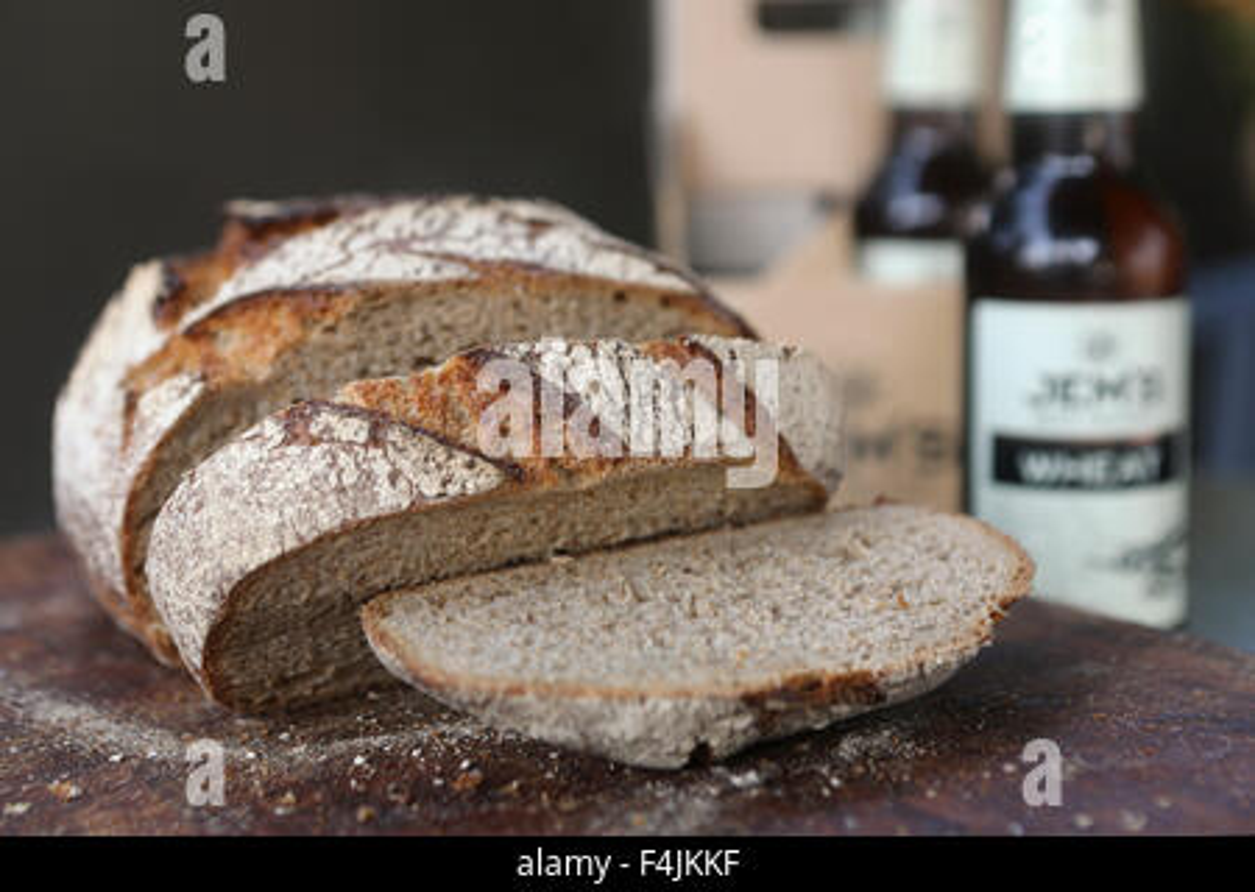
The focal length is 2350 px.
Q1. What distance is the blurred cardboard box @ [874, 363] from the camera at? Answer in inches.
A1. 30.8 inches

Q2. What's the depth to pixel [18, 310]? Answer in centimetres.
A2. 89.6 centimetres

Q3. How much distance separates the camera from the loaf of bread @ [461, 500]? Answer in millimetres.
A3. 559 millimetres

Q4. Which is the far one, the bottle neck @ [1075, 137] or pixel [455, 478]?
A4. the bottle neck @ [1075, 137]

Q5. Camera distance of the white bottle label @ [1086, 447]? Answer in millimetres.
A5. 687 millimetres

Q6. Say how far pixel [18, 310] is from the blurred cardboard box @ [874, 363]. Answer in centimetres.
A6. 33.5 centimetres

